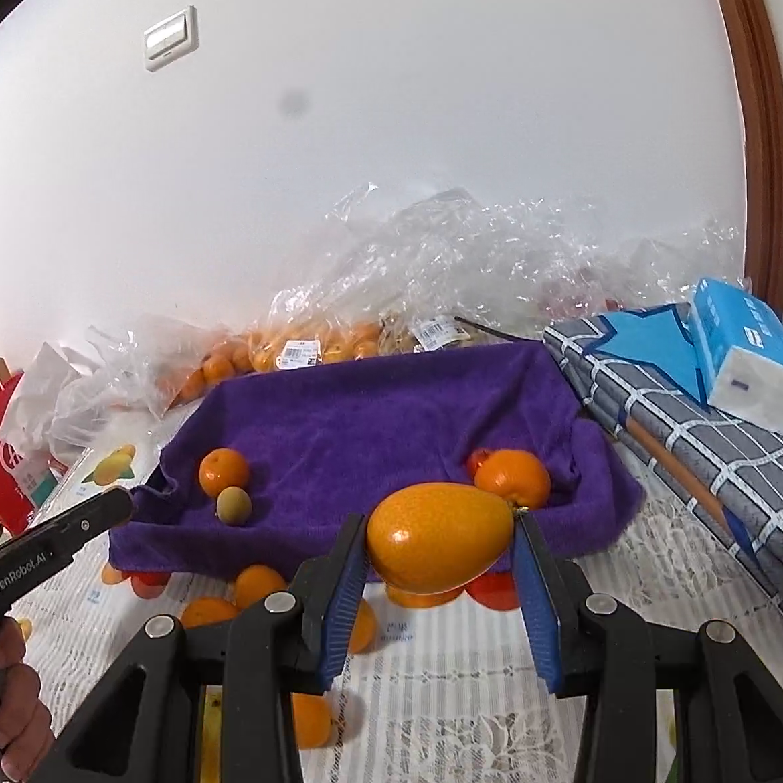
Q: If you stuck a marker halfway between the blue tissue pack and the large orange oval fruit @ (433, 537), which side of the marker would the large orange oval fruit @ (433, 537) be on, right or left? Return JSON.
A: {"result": "left"}
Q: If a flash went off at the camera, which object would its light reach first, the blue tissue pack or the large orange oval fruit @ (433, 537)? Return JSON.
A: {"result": "the large orange oval fruit"}
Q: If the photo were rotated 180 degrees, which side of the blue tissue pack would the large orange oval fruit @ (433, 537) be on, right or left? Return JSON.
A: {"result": "right"}
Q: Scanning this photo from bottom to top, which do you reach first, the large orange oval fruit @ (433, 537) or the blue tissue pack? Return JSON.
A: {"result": "the large orange oval fruit"}
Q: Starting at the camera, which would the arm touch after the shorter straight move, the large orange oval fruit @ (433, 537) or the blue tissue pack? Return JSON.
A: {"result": "the large orange oval fruit"}
